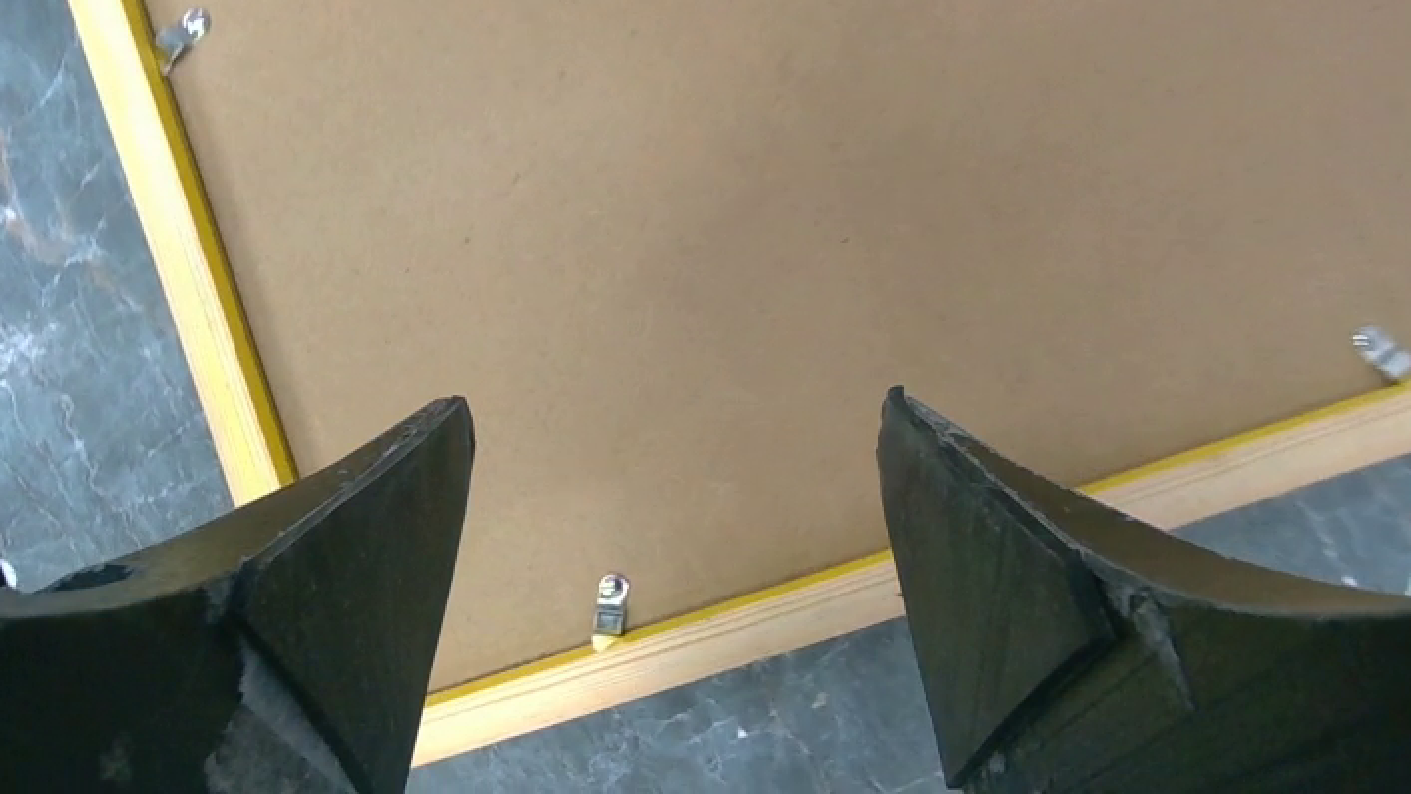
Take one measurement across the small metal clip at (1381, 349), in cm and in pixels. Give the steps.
Real size ≈ 1.8 cm
Endpoints: (1358, 329), (1410, 375)
Apparent size = √((1410 − 1358)² + (375 − 329)²) = 69 px
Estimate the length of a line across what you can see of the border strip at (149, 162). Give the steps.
Real size ≈ 1.8 cm
Endpoints: (125, 171), (187, 150)
Apparent size = √((187 − 125)² + (171 − 150)²) = 65 px
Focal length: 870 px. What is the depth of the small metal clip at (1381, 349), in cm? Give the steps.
Distance from the camera = focal length × real size ÷ apparent size = 870 × 1.8 ÷ 69 = 22.7 cm
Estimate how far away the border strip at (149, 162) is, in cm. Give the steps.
Distance from the camera = focal length × real size ÷ apparent size = 870 × 1.8 ÷ 65 = 24.1 cm
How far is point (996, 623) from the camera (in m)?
0.093
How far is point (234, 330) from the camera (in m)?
0.240
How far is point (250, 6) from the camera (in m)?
0.244
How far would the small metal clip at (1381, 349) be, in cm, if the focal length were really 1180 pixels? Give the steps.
Distance from the camera = focal length × real size ÷ apparent size = 1180 × 1.8 ÷ 69 = 30.8 cm
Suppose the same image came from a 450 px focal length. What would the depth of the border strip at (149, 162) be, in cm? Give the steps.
Distance from the camera = focal length × real size ÷ apparent size = 450 × 1.8 ÷ 65 = 12.5 cm
